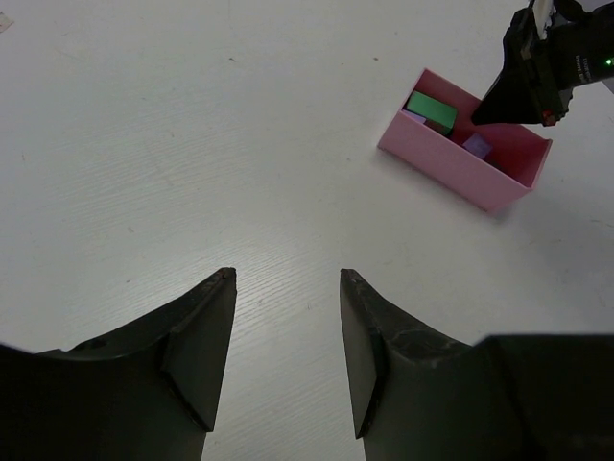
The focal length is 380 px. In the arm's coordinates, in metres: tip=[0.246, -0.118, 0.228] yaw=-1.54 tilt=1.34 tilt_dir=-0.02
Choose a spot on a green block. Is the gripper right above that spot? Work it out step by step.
Green block: pixel (420, 105)
Where the gripper would land: (239, 354)
Gap right in the picture ≈ 0.188 m
Gap up in the picture ≈ 0.286 m
Picture right, in the arm's axes = (cos(yaw), sin(yaw)) = (cos(-1.54), sin(-1.54)) = (0.031, -1.000)
Picture up, in the arm's axes = (-sin(yaw), cos(yaw)) = (1.000, 0.031)
Move = gap right × picture right + gap up × picture up = 0.188 × (0.031, -1.000) + 0.286 × (1.000, 0.031) = (0.292, -0.179) m
New position = tip + move = (0.246, -0.118) + (0.292, -0.179) = (0.538, -0.297) m
Distance to move = √(0.292² + (-0.179)²) = 0.342 m
Lined up (within 0.02 m)? 0.342 ≥ 0.02, so no
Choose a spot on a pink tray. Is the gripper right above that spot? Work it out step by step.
Pink tray: pixel (521, 153)
Where the gripper would land: (239, 354)
Gap right in the picture ≈ 0.315 m
Gap up in the picture ≈ 0.238 m
Picture right, in the arm's axes = (cos(yaw), sin(yaw)) = (cos(-1.54), sin(-1.54)) = (0.031, -1.000)
Picture up, in the arm's axes = (-sin(yaw), cos(yaw)) = (1.000, 0.031)
Move = gap right × picture right + gap up × picture up = 0.315 × (0.031, -1.000) + 0.238 × (1.000, 0.031) = (0.248, -0.308) m
New position = tip + move = (0.246, -0.118) + (0.248, -0.308) = (0.494, -0.426) m
Distance to move = √(0.248² + (-0.308)²) = 0.395 m
Lined up (within 0.02 m)? 0.395 ≥ 0.02, so no
